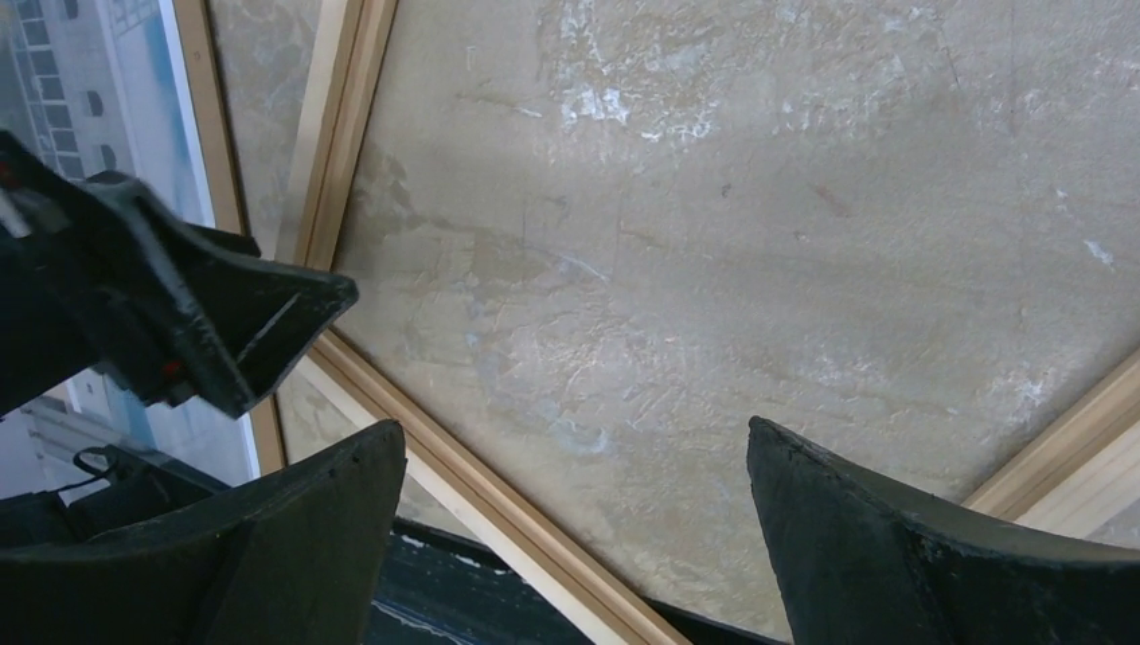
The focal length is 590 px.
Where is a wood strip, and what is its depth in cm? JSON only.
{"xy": [596, 601], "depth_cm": 29.1}
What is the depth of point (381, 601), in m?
0.40
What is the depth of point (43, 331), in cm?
20.1
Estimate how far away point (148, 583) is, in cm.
6.0
